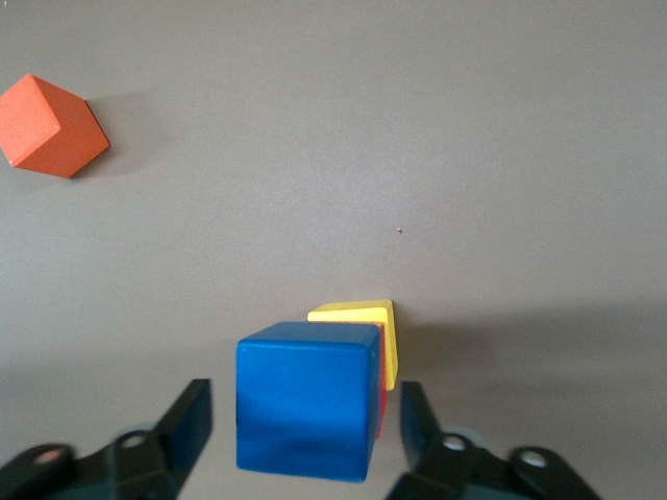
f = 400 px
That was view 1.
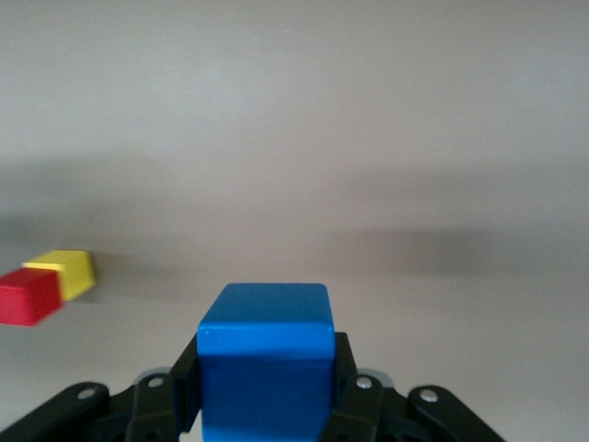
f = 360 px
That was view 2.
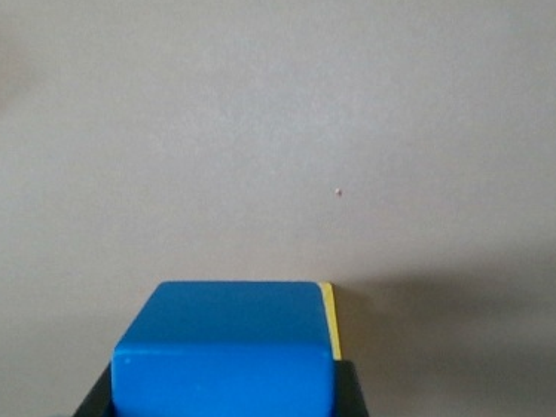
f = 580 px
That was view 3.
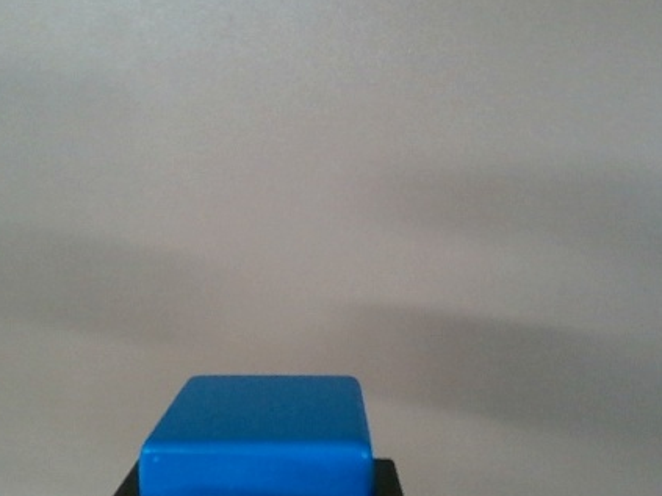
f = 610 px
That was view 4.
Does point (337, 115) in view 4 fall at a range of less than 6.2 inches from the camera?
No
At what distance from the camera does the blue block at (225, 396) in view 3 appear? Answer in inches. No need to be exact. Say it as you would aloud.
Five inches
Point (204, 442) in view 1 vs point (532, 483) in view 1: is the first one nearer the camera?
No
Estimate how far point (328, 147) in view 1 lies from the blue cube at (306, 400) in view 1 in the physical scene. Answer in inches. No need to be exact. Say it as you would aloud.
Eight inches
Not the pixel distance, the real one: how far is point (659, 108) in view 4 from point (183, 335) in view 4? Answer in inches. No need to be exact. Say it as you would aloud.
Ten inches
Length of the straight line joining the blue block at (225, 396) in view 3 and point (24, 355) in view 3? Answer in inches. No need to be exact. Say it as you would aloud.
Eleven inches
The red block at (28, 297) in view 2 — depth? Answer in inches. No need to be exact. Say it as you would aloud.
Fifteen inches
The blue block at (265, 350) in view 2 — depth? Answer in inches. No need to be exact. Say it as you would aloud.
Five inches
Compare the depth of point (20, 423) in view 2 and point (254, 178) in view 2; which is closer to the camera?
Point (20, 423) in view 2
